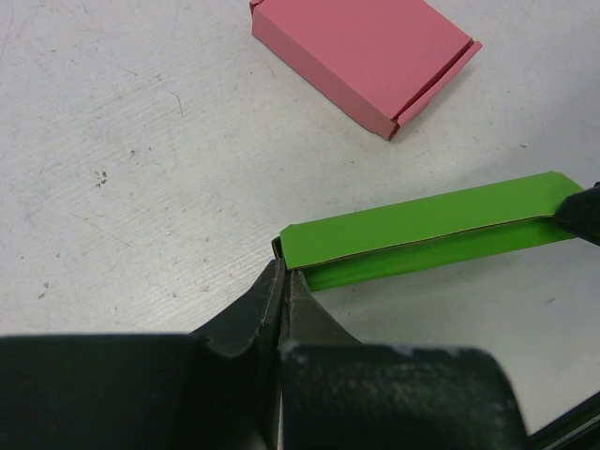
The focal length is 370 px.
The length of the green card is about 111 mm.
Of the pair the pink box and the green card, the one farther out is the pink box.
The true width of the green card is 29 mm.
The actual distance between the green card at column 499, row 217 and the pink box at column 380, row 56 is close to 139 mm.
